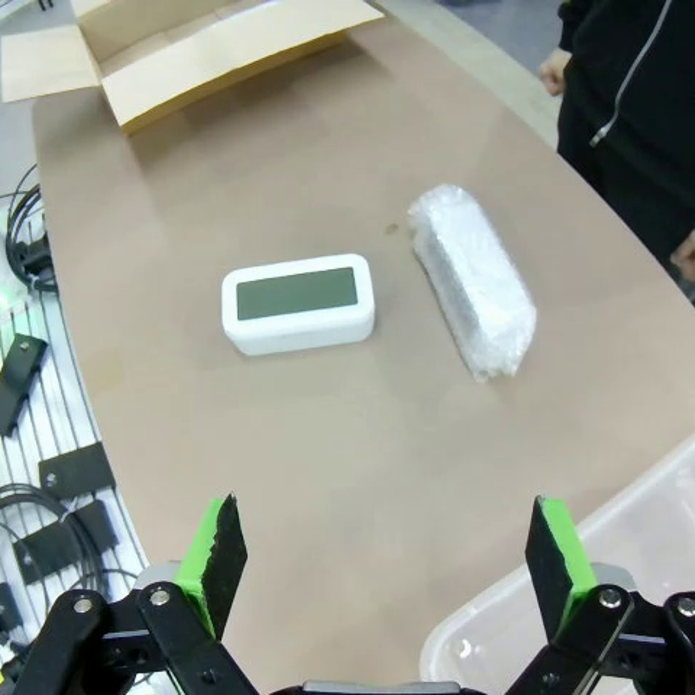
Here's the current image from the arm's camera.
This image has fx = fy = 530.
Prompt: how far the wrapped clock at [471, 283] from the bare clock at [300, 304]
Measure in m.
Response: ~0.135 m

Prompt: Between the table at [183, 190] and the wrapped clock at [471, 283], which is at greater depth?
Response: the table

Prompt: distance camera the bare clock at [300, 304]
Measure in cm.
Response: ~41.7 cm

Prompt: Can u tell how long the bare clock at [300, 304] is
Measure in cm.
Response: ~12.3 cm

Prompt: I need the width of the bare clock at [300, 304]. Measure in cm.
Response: ~7.3 cm

